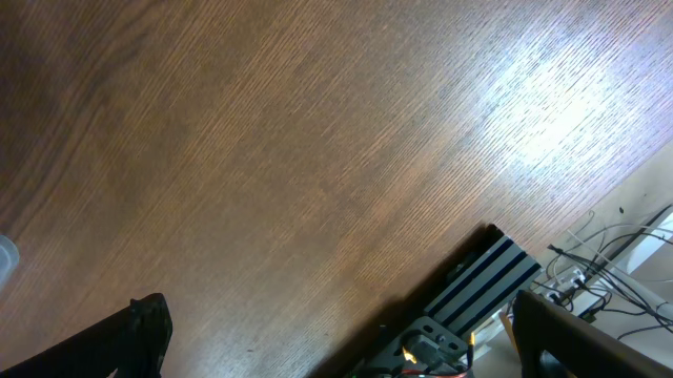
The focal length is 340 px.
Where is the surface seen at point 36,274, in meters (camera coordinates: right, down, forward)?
(-0.279, 0.082, 0.317)

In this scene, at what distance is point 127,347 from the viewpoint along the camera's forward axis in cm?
7.7

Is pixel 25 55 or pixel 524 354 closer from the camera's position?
pixel 524 354

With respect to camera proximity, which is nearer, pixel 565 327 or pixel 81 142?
pixel 565 327

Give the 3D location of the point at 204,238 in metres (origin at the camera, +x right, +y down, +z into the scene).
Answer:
(-0.116, 0.046, 0.308)

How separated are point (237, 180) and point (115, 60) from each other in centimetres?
12.7

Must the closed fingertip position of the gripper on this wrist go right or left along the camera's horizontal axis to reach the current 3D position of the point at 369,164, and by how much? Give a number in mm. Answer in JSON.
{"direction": "right", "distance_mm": 30}

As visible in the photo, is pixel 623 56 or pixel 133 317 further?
pixel 623 56

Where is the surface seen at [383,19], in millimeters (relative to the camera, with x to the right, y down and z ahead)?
(37, -123, 249)

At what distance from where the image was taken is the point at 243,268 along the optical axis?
12.55 inches

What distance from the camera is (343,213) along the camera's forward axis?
0.990ft

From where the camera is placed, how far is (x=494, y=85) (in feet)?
0.87

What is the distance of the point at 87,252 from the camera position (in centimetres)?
31.0

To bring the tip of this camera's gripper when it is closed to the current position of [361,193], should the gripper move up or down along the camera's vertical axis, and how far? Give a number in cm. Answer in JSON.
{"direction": "up", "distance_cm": 3.0}

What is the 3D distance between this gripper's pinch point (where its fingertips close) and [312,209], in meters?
0.21

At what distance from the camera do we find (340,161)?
285 millimetres

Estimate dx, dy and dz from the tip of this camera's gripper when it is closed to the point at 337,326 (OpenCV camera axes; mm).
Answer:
(4, 105, 249)

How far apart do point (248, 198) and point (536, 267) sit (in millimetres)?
258

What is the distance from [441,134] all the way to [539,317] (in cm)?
21.4

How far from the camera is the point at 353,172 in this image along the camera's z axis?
28.9 centimetres

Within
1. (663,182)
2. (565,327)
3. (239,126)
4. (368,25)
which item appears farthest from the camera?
(663,182)

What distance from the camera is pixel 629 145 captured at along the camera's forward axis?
0.934 ft

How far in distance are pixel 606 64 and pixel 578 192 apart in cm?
10.7

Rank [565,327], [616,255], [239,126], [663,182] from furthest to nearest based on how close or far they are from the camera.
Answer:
[616,255], [663,182], [239,126], [565,327]

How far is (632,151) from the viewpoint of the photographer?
0.941 ft

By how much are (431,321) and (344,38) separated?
0.844 feet

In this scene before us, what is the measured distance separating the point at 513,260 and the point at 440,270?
0.210 feet
